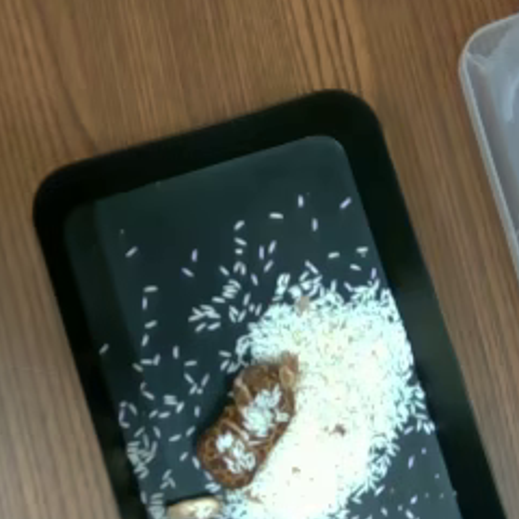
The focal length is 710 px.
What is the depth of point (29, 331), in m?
0.394
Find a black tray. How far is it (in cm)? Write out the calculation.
Position in the image: (141, 206)
Endpoints: (97, 438), (445, 333)
Apparent size = √((445 − 97)² + (438 − 333)²) = 363 px
Actual size ≈ 19.9 cm
Distance from the camera = focal length × actual size / apparent size = 710 × 19.9 / 363 = 38.9 cm
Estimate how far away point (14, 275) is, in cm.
39.5
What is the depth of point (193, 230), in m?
0.396
